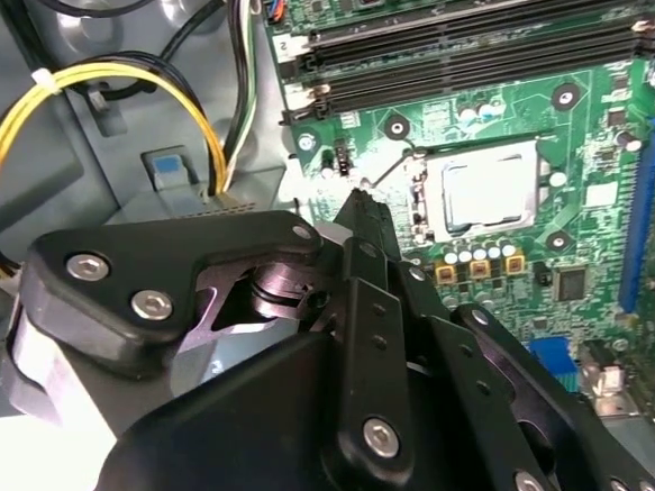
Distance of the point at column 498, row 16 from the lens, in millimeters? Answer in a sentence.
It's roughly 178 mm from the lens.

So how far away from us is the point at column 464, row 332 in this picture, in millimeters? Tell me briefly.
Maybe 103 mm.

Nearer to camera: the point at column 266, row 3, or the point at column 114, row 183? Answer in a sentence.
The point at column 266, row 3 is nearer the lens.

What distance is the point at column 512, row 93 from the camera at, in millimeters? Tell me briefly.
197 mm from the camera.

